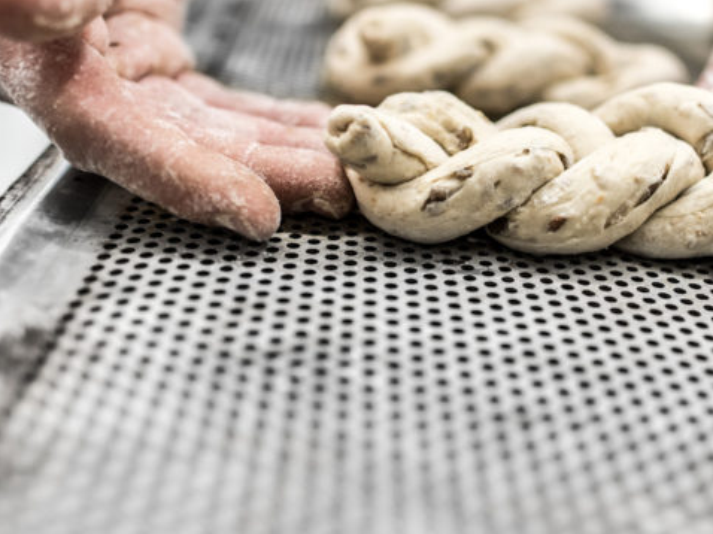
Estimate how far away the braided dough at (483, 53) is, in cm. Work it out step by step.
Opposite edges: (325, 51), (689, 78)
Actual size ≈ 13.3 cm
Size in the image = √((689 - 325)² + (78 - 51)²) = 365 px
Focal length ≈ 1660 px
Distance = focal length · actual size / size in the image = 1660 · 13.3 / 365 = 60.5 cm
